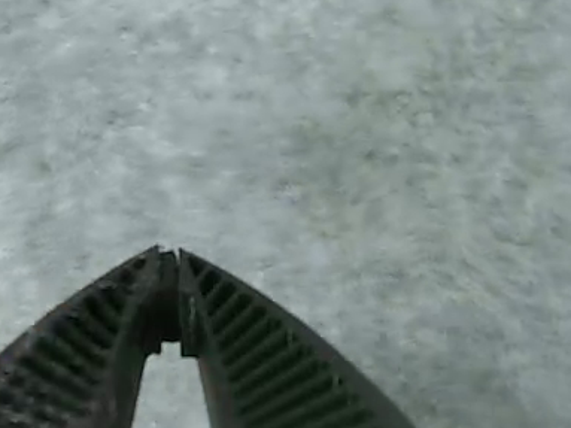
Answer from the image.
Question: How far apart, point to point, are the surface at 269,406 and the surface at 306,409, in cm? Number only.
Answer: 0.5

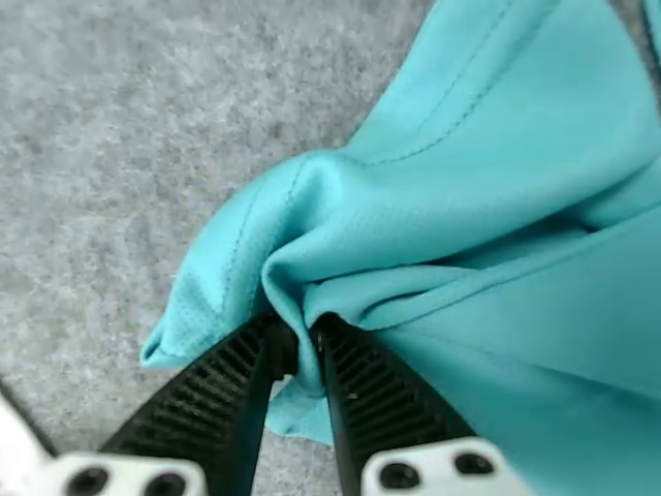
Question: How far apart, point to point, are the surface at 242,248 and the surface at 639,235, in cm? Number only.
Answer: 10.1

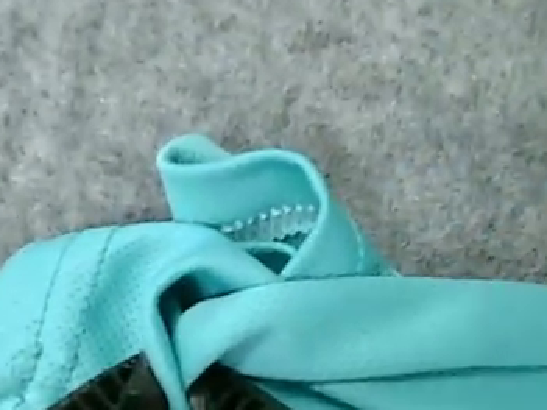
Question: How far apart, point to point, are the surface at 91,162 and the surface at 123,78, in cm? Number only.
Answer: 1.7

